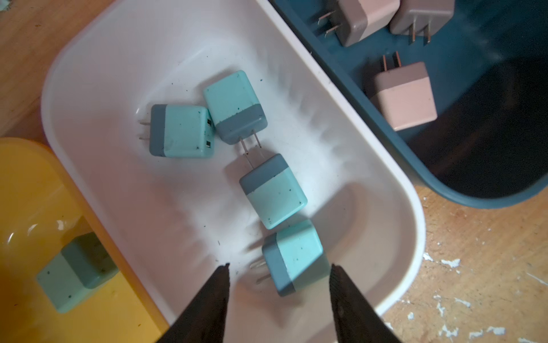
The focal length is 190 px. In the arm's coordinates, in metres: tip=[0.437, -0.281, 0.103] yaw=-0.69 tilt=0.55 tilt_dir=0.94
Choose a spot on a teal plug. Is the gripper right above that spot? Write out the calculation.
Teal plug: at (296, 255)
Spot straight below the gripper: (279, 239)
Error right in the image ≈ 0.013 m
Error up in the image ≈ -0.011 m
Image right, in the arm's axes = (cos(yaw), sin(yaw)) = (cos(-0.69), sin(-0.69)) = (0.771, -0.637)
Image up, in the arm's axes = (-sin(yaw), cos(yaw)) = (0.637, 0.771)
Move = error right × image right + error up × image up = 0.013 × (0.771, -0.637) + (-0.011) × (0.637, 0.771) = (0.003, -0.017) m
Target = tip + move = (0.437, -0.281) + (0.003, -0.017) = (0.440, -0.298) m
Distance to move = √(0.003² + (-0.017)²) = 0.017 m
Lined up (within 0.02 m)? 0.017 < 0.02, so yes
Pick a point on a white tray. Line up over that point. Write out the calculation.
White tray: at (118, 45)
Spot straight below the gripper: (279, 239)
Error right in the image ≈ -0.118 m
Error up in the image ≈ 0.138 m
Image right, in the arm's axes = (cos(yaw), sin(yaw)) = (cos(-0.69), sin(-0.69)) = (0.771, -0.637)
Image up, in the arm's axes = (-sin(yaw), cos(yaw)) = (0.637, 0.771)
Move = error right × image right + error up × image up = -0.118 × (0.771, -0.637) + 0.138 × (0.637, 0.771) = (-0.003, 0.182) m
Target = tip + move = (0.437, -0.281) + (-0.003, 0.182) = (0.434, -0.099) m
Distance to move = √((-0.003)² + 0.182²) = 0.182 m
Lined up to begin with (within 0.02 m)? 0.182 ≥ 0.02, so no
